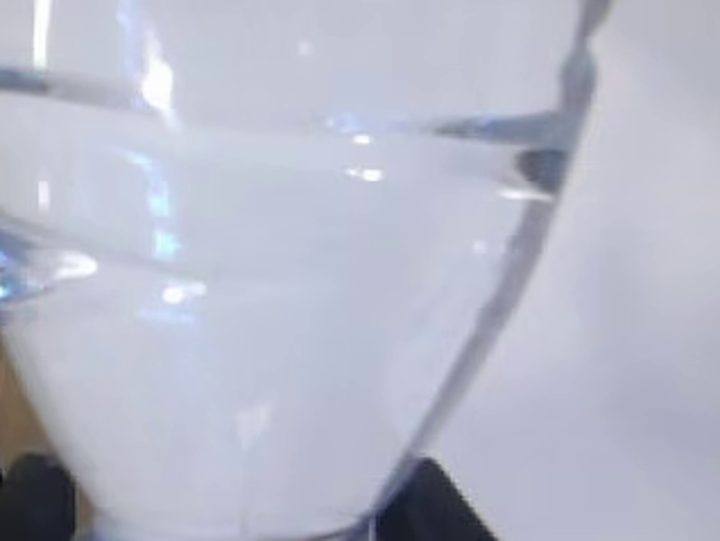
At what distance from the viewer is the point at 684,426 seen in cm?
36.5

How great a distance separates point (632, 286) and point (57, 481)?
0.977 feet

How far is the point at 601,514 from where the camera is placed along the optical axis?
1.217 ft

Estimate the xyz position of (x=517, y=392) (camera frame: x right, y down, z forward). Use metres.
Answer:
(0.053, 0.041, 0.388)

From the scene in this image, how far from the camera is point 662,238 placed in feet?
1.234

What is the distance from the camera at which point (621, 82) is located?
38.9cm

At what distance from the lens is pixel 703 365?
0.365 m

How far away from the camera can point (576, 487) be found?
375 mm

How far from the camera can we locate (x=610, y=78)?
39.1 cm

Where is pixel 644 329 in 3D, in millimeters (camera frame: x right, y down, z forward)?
(91, 19, 374)

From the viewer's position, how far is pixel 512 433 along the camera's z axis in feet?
1.268

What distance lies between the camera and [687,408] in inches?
14.37

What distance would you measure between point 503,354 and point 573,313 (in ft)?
0.090

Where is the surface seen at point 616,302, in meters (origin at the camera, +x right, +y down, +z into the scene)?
(0.083, 0.010, 0.379)
